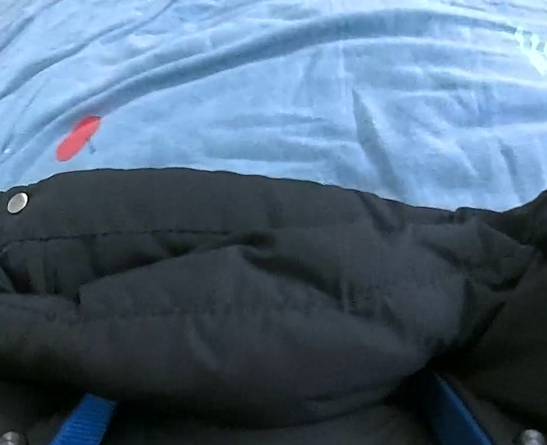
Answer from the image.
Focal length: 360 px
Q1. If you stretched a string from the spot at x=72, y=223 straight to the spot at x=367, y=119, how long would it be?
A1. 15.6 cm

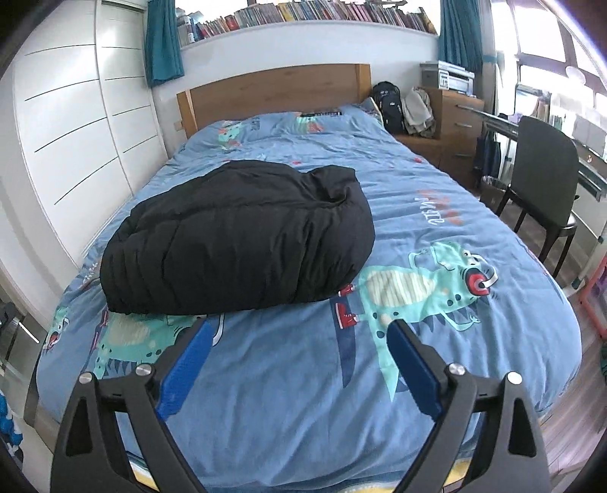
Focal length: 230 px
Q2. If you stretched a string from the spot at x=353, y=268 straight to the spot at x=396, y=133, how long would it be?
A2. 164.2 cm

